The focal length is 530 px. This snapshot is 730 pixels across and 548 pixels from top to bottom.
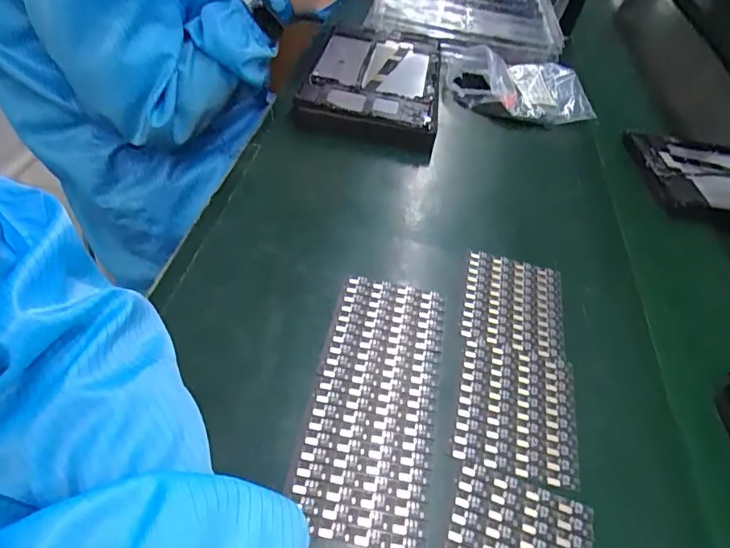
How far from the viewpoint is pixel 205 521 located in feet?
0.75

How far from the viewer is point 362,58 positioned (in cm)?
70.1

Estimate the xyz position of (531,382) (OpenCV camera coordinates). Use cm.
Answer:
(12.0, 7.8, 38.0)

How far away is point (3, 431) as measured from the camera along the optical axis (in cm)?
25.0

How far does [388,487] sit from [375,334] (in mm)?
115

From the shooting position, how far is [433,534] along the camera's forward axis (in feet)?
0.97

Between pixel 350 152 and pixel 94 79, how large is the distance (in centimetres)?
29.5

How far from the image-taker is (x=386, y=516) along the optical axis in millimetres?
301

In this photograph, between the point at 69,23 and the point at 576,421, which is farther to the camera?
the point at 69,23

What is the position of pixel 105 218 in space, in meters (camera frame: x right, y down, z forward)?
(-0.350, -0.074, 0.710)

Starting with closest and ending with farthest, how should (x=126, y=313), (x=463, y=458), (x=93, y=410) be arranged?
(x=93, y=410) → (x=126, y=313) → (x=463, y=458)

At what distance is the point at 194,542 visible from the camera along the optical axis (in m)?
0.22

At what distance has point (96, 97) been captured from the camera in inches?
23.81

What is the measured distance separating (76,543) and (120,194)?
22.10 inches

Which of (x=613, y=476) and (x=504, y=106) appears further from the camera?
(x=504, y=106)

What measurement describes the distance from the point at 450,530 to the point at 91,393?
205 mm

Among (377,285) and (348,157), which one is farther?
(348,157)

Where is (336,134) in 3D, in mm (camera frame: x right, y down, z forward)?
(-32, -155, 585)

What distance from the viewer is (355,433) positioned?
13.22 inches

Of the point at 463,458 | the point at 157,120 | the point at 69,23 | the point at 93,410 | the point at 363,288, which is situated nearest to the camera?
the point at 93,410

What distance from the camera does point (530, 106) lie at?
67.9 centimetres

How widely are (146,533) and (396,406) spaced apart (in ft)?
0.58

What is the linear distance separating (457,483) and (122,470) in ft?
0.62
